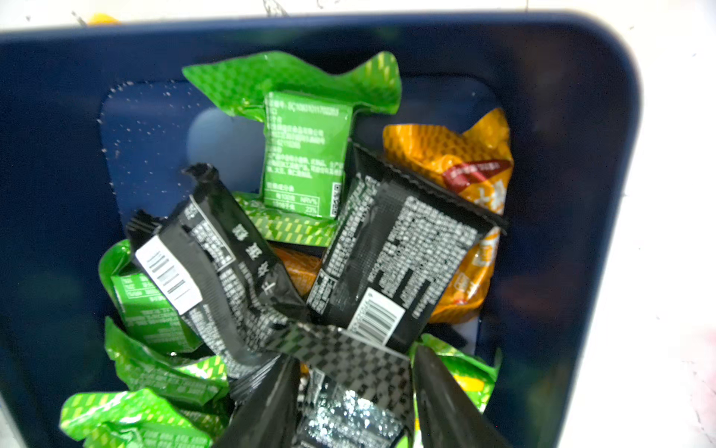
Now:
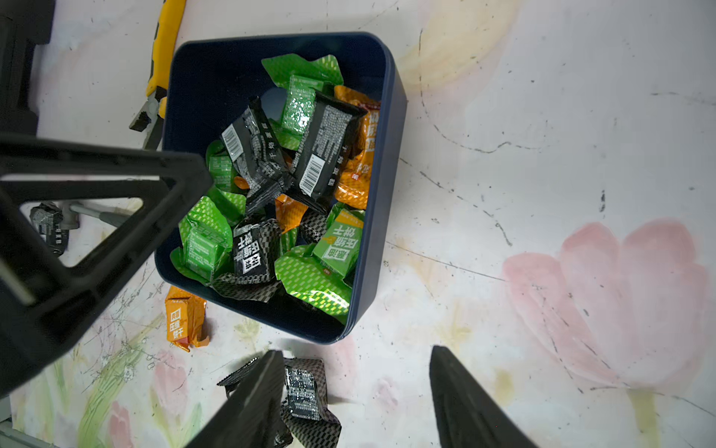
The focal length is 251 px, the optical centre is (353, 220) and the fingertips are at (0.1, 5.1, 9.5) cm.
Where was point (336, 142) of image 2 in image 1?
[436, 281]
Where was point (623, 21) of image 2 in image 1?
out of view
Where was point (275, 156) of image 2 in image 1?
[273, 285]
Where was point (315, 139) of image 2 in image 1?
[376, 260]
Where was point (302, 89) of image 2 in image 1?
[301, 126]
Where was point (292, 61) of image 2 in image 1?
[269, 66]
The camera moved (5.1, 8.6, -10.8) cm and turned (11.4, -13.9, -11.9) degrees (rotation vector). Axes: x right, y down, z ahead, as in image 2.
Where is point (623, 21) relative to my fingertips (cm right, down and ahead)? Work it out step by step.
Same point in image 1: out of view, so can't triangulate
Estimated depth ≈ 15.4 cm
Right of the camera ≈ 16.6 cm
Down from the camera ≈ -11.4 cm
Offset = (right, down, depth) - fingertips = (16.6, -11.4, 15.4) - (0.1, 5.1, 9.5) = (16.5, -16.5, 5.9) cm
Between the fingers? no
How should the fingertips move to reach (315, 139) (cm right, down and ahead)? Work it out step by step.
Same point in image 1: (376, 260)
Lens distortion: small
Corrected for the turn = (376, 260) rotated by (-11.4, 13.9, 11.9) degrees = (428, 328)
Parallax in y = 328 - 139 = 189 px
Pixels from centre = 328 - 220 = 108 px
Depth = (focal length · move down - pixels from centre · move ahead) / parallax = (251 · 8.6 - 108 · (-10.8)) / 189 = (2158.6 - (-1166.4)) / 189 = 3325 / 189 = 17.6 cm
Right of the camera ≈ -2.7 cm
Down from the camera ≈ -5.3 cm
Offset = (right, down, depth) - fingertips = (-2.7, -5.3, 17.6) - (0.1, 5.1, 9.5) = (-2.8, -10.4, 8.1) cm
Between the fingers? no
